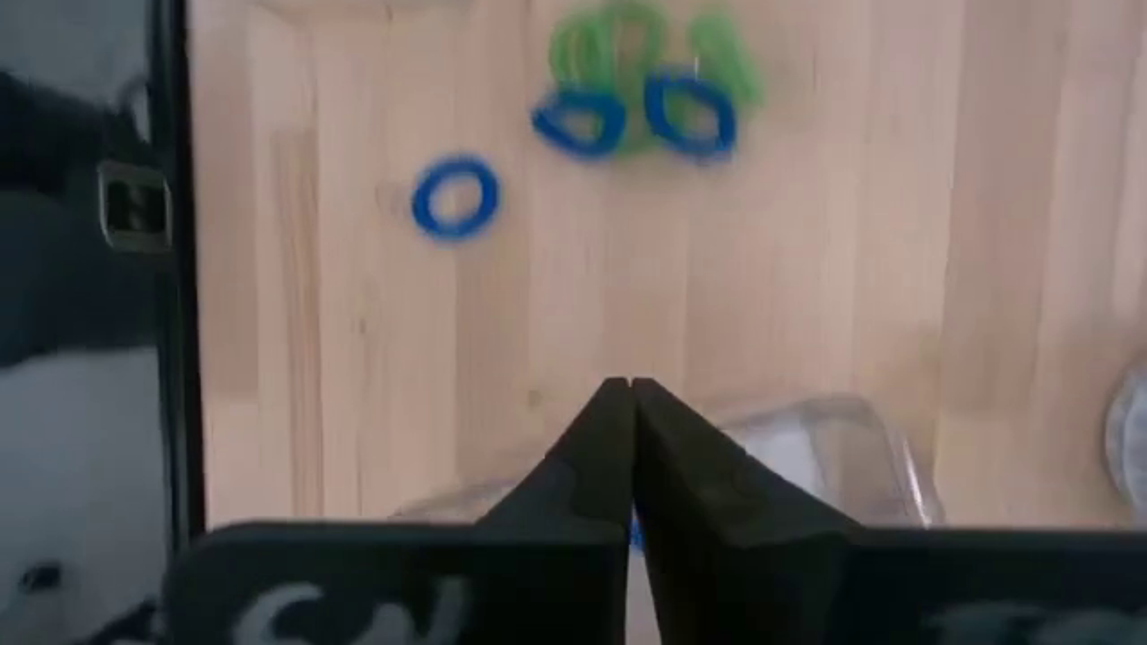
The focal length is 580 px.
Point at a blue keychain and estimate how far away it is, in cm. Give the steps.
Location: (456, 167)
Edge pixels: (413, 198), (499, 198)
Size in the image = 499 − 413 = 86 px
Real size ≈ 5.5 cm
Depth = focal length × real size / size in the image = 580 × 5.5 / 86 = 37.1 cm
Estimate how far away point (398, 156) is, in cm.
36.4
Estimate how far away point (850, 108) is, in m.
0.32
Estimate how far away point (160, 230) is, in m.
0.37
